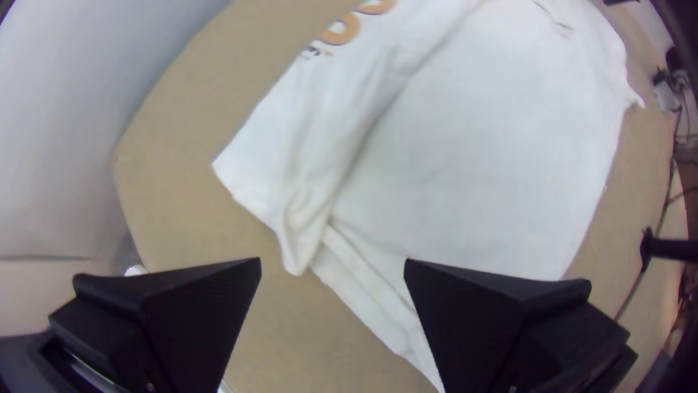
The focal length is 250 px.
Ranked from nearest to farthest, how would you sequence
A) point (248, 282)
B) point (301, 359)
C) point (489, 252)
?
point (248, 282) < point (489, 252) < point (301, 359)

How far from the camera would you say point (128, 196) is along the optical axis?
0.336 metres

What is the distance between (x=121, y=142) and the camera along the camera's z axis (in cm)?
35.8

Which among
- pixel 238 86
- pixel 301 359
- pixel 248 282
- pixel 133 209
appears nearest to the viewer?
pixel 248 282

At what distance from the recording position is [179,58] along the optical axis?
0.327m

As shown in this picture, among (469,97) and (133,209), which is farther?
(133,209)

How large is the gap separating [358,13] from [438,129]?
181mm

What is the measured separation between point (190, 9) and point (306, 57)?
0.907 feet

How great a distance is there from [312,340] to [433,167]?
0.213 meters

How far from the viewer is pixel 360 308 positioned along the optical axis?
0.226 meters

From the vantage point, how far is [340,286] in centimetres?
23.3

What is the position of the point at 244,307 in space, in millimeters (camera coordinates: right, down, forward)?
(-34, 42, 89)

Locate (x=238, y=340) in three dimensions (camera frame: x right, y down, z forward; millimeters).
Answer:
(-113, 170, 259)

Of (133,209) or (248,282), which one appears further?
(133,209)

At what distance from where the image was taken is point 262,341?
251 millimetres

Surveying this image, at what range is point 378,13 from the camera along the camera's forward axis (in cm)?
24.1

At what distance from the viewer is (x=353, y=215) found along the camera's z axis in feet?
0.769

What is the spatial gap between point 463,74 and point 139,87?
1.706 ft

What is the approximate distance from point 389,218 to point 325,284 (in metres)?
0.088

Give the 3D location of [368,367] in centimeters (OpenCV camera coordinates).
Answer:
(3.9, 17.2, 21.8)

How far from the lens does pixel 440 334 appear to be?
2.96 inches

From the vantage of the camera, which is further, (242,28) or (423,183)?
(242,28)

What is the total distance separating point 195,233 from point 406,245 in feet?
0.816
